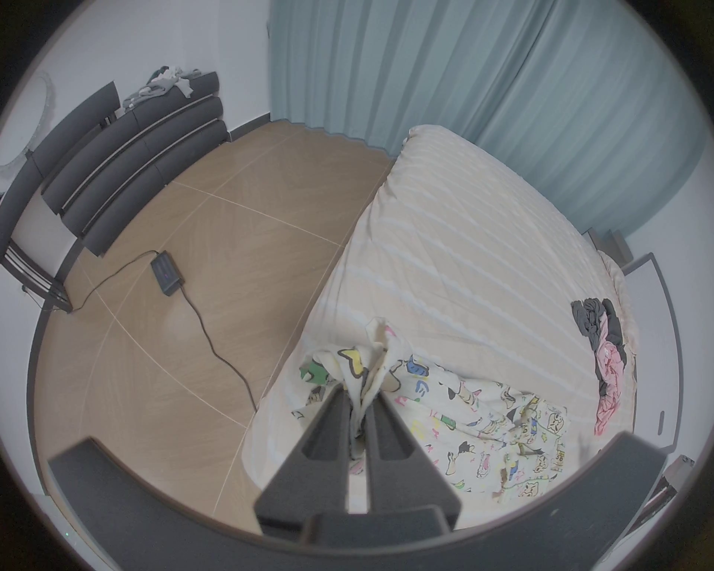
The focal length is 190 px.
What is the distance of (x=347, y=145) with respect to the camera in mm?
1306

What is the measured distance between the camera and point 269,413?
23.6 cm

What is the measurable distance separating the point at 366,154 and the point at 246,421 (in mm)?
1691

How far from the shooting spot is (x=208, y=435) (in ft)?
1.453

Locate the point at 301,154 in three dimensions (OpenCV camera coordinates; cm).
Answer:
(-37.5, -90.2, 114.4)

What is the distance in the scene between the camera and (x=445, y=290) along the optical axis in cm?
34.1

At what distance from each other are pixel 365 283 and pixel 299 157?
1252 mm

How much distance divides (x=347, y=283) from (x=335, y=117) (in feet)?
5.274

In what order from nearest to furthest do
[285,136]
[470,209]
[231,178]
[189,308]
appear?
[470,209]
[189,308]
[231,178]
[285,136]

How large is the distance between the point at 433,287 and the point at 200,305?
31.50 inches

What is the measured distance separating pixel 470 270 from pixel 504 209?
390 millimetres

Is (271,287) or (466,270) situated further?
(271,287)

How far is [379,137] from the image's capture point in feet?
4.103

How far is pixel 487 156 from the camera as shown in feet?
2.583

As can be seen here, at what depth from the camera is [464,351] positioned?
296mm

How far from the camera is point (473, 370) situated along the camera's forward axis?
0.931 feet

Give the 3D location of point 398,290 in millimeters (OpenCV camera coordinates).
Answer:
(72, 8, 323)

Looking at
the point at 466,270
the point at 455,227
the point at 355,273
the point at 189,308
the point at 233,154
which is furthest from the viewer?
the point at 233,154

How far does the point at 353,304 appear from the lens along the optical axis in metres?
0.298

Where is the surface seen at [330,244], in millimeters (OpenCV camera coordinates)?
(-113, -187, 860)

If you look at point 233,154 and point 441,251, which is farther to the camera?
point 233,154

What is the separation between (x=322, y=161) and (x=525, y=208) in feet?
3.894
